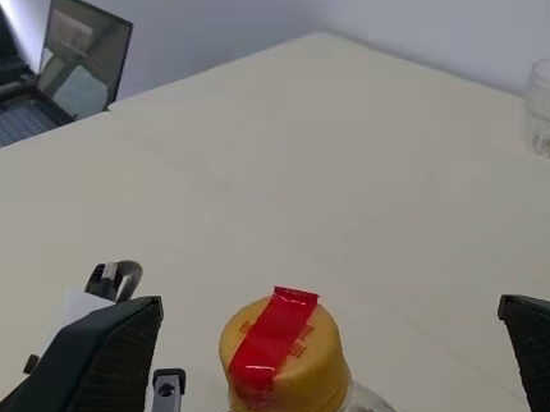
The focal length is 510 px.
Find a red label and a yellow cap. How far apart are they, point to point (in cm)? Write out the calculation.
Red label: pixel (265, 347), depth ~ 10.2 cm
Yellow cap: pixel (310, 384), depth ~ 9.9 cm
Offset in the image plane ~ 1.1 cm
Depth offset = 10.2 - 9.9 = 0.3 cm
Distance = sqrt(offset in the image plane**2 + depth offset**2) = sqrt(1.1**2 + 0.3**2) = 1.1 cm
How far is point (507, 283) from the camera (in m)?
0.393
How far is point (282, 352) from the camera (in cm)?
10.1
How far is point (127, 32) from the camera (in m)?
0.807
